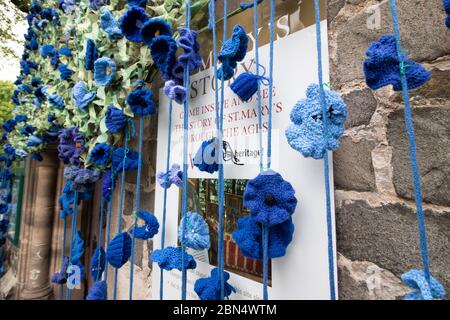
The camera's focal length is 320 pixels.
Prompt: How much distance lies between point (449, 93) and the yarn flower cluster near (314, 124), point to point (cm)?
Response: About 19.4 cm, straight-line.

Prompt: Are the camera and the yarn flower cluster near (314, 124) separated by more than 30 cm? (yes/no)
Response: Yes

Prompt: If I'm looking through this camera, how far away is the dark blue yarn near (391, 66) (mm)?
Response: Estimated at 394 mm.

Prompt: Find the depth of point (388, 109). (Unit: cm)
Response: Around 50.0 cm.

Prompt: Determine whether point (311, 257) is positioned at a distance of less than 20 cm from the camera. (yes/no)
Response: No

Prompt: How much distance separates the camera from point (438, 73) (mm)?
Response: The depth is 460 mm.

